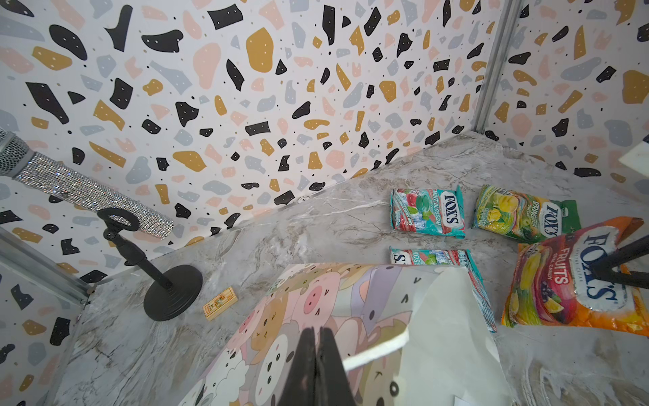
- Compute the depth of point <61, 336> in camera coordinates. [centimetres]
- approx. 49 cm
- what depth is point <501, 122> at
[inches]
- approx. 27 in
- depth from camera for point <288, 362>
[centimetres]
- approx. 14 cm
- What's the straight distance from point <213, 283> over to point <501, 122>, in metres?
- approx. 0.90 m
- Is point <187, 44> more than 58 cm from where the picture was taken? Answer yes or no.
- no
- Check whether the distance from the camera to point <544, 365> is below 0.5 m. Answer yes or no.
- yes
